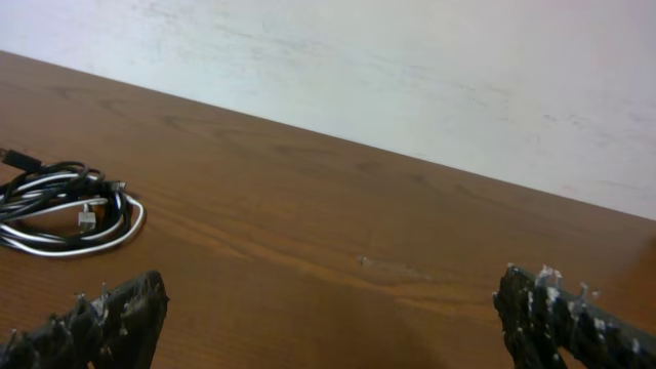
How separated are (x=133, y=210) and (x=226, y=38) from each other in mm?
361

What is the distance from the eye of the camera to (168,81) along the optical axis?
63.4 cm

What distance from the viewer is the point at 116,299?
0.076m

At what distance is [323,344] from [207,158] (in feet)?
1.027

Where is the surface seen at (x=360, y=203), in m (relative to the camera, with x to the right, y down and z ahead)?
(0.048, 0.028, 0.453)

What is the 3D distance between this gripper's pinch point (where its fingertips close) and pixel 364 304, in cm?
23.3

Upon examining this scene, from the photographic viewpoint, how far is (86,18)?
0.603 m

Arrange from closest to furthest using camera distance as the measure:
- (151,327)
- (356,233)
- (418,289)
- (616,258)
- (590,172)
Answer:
(151,327), (418,289), (356,233), (616,258), (590,172)

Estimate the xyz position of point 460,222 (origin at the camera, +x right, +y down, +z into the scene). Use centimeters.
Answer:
(18.9, 5.6, 46.3)

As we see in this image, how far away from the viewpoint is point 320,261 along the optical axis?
346mm

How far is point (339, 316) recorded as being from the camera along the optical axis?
294 mm

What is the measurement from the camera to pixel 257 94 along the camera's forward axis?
2.019ft

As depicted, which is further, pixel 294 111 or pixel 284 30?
pixel 294 111

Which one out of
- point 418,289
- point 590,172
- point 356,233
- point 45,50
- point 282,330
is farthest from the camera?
point 45,50

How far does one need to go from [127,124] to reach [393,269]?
45.0 cm

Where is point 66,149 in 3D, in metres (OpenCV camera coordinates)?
(-0.335, -0.044, 0.426)

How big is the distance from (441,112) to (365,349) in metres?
0.431

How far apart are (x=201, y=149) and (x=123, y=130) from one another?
12.2 cm

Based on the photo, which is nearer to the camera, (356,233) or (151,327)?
(151,327)

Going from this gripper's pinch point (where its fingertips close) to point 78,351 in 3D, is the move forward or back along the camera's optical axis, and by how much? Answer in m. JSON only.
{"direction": "back", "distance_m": 0.033}

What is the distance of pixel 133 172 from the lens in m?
0.412

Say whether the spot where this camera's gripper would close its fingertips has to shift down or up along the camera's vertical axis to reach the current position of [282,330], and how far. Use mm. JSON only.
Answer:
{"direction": "down", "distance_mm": 86}

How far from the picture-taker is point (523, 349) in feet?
0.275

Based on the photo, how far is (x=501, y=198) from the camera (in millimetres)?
549

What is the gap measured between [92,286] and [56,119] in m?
0.343

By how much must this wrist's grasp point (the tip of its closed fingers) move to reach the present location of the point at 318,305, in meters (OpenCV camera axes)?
(-0.006, 0.076, 0.204)
